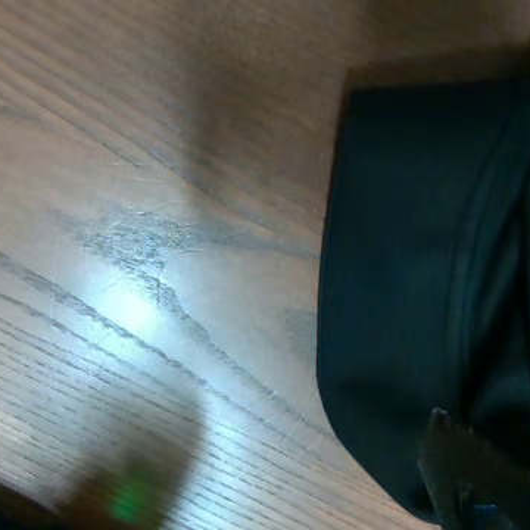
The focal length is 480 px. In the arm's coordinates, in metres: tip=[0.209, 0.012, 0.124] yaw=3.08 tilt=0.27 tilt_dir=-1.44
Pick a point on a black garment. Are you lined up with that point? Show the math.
Black garment: at (490, 284)
Where the gripper would land: (208, 280)
Error right in the picture ~ 0.130 m
Error up in the picture ~ 0.002 m
Picture right, in the arm's axes = (cos(yaw), sin(yaw)) = (cos(3.08), sin(3.08)) = (-0.998, 0.062)
Picture up, in the arm's axes = (-sin(yaw), cos(yaw)) = (-0.062, -0.998)
Move = error right * picture right + error up * picture up = 0.130 * (-0.998, 0.062) + 0.002 * (-0.062, -0.998) = (-0.130, 0.006) m
Goal = tip + move = (0.209, 0.012) + (-0.130, 0.006) = (0.079, 0.018) m
Distance to move = sqrt((-0.130)**2 + 0.006**2) = 0.130 m
Lined up (within 0.02 m)? 0.130 >= 0.02, so no
